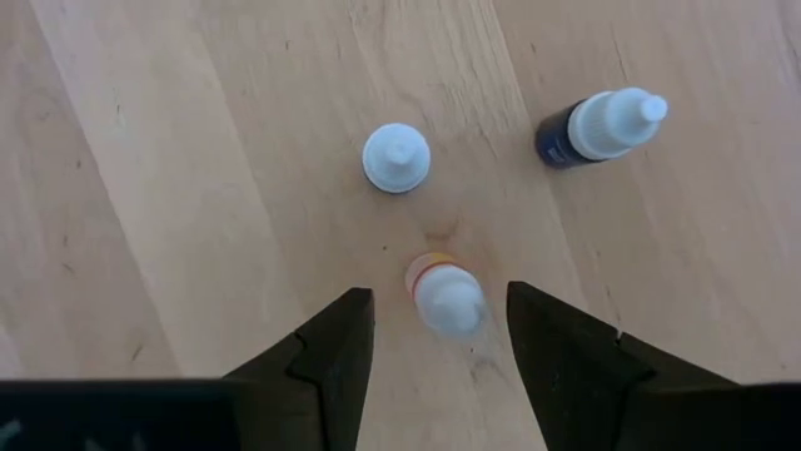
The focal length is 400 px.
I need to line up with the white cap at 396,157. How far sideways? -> 1.2 cm left
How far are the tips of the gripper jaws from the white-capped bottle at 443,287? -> 1.1 cm
